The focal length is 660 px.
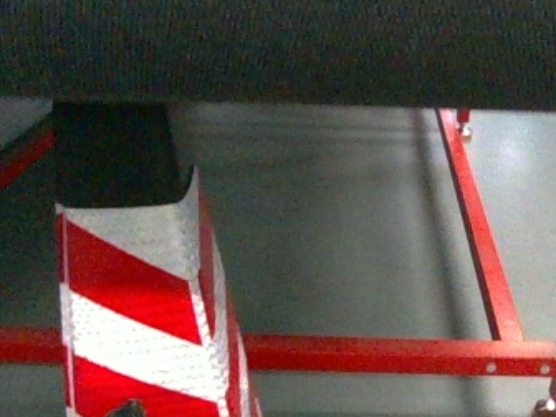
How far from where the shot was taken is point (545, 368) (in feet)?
2.937

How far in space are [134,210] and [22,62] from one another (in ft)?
1.275

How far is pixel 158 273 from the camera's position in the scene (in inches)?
22.82

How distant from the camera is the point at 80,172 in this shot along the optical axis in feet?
1.819

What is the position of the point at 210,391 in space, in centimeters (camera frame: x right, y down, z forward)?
(-6.2, 17.2, 61.9)

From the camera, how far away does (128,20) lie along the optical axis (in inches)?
6.59

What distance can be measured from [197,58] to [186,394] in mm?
496

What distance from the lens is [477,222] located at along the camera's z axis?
48.64 inches

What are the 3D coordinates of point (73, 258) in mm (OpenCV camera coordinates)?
(-168, 44, 576)

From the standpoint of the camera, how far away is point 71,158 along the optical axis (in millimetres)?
551

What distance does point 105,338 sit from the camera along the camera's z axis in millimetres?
597

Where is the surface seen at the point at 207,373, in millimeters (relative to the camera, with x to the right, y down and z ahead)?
(-64, 153, 613)

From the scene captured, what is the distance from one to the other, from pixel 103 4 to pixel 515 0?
96 millimetres

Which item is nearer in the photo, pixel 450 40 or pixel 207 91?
pixel 450 40

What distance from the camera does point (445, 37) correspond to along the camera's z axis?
0.160 m

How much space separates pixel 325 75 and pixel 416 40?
0.024 meters

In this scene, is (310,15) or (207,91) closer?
(310,15)

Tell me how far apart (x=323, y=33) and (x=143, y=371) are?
502mm

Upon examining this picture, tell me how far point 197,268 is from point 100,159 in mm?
121

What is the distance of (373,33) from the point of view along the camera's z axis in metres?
0.161
